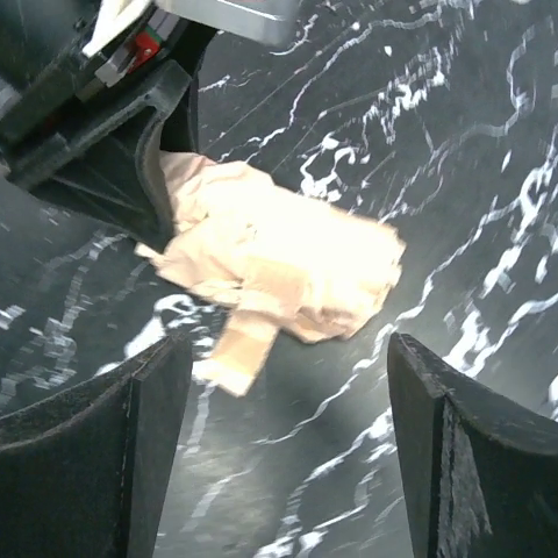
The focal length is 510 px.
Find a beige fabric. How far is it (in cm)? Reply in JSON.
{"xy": [290, 260], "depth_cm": 24.1}
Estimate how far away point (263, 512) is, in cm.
27.3
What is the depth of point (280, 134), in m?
0.311
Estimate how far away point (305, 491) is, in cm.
27.4
